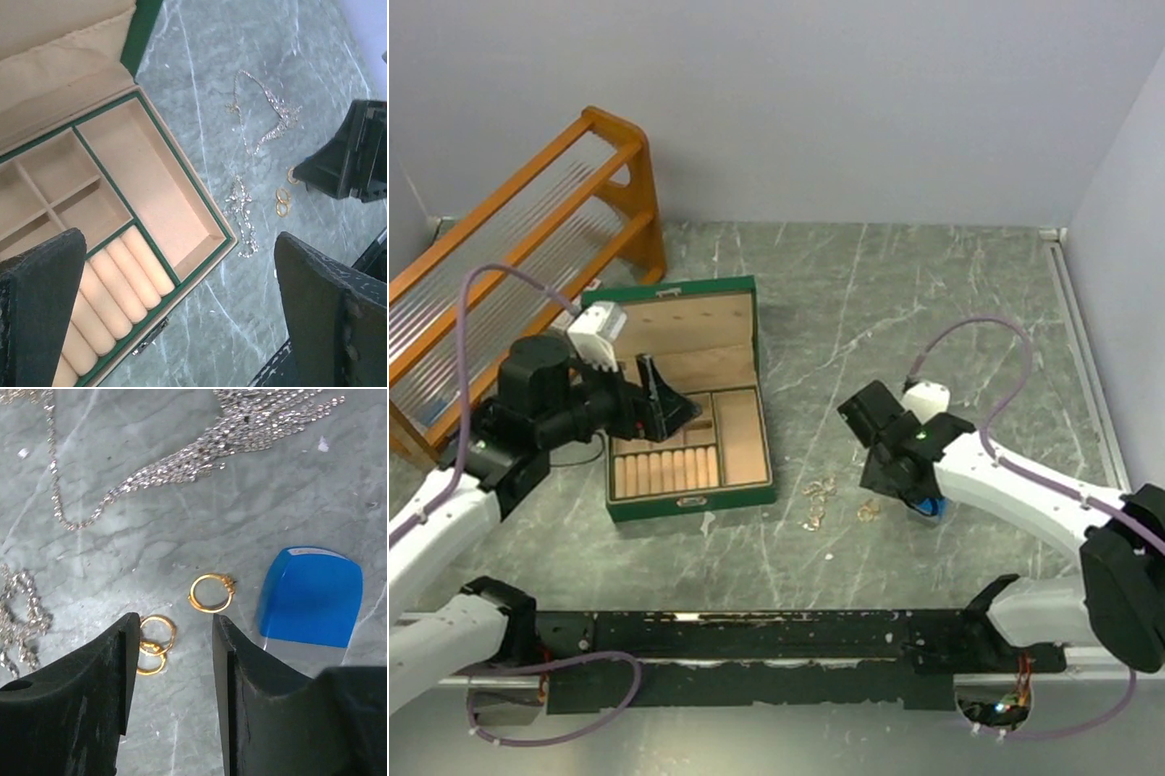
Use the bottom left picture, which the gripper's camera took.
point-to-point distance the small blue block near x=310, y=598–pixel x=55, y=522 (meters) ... 0.13
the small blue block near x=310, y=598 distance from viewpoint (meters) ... 0.16
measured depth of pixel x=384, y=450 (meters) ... 0.16
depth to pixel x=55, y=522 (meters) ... 0.17
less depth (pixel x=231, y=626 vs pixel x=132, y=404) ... pixel x=231, y=626
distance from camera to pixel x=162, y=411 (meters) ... 0.15
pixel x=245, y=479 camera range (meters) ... 0.16
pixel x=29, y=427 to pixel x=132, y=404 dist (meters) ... 0.05
